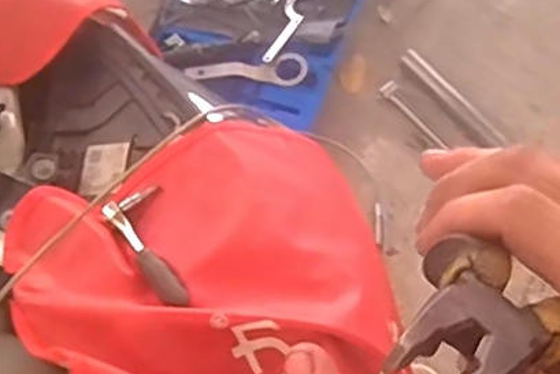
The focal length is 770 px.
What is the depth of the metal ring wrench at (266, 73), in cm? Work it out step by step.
Opposite edges: (182, 71), (309, 71)
True span across the line of sight: about 26.6 cm
Apparent span = 309 - 182 = 127 px
Depth = focal length * true span / apparent span = 770 * 26.6 / 127 = 161.3 cm
